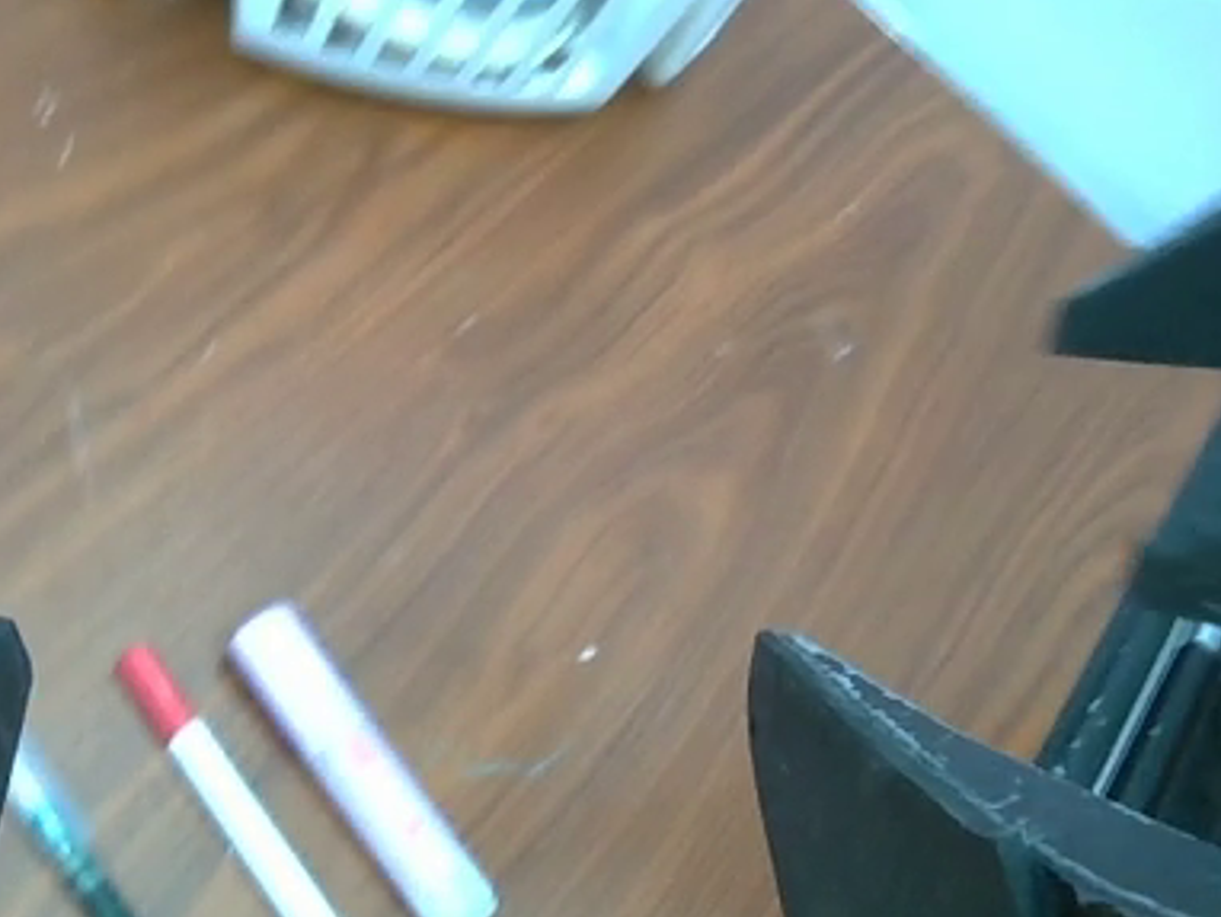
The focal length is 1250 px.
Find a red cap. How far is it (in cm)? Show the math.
Position in the image: (142, 669)
Endpoints: (129, 652), (179, 730)
Size in the image = √((179 - 129)² + (730 - 652)²) = 93 px
Actual size ≈ 2.9 cm
Distance from the camera = focal length × actual size / size in the image = 1250 × 2.9 / 93 = 39.0 cm
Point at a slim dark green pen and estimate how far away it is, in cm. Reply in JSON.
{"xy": [39, 803], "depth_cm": 35.7}
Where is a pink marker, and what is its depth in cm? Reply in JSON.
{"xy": [254, 835], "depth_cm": 37.4}
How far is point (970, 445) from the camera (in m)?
0.568
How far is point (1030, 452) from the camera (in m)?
0.581
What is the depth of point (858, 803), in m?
0.109
